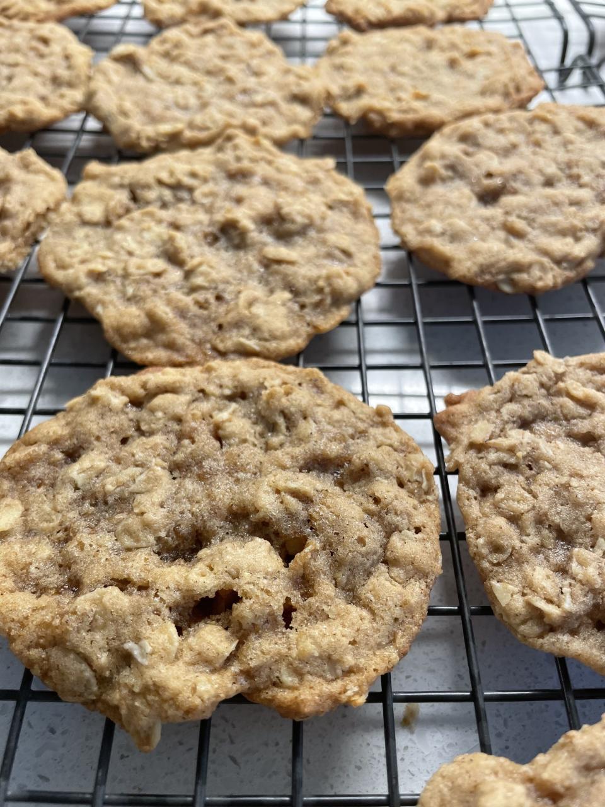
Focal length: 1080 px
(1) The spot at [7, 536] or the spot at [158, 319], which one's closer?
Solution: the spot at [7, 536]
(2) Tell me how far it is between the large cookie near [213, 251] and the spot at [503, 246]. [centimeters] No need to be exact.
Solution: about 7 cm
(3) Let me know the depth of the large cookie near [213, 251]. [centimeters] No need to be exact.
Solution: about 27 cm
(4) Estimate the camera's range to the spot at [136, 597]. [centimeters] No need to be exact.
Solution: about 21 cm
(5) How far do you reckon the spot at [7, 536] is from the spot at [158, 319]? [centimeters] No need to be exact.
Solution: about 6 cm
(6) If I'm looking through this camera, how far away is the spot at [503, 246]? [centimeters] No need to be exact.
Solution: about 27 cm
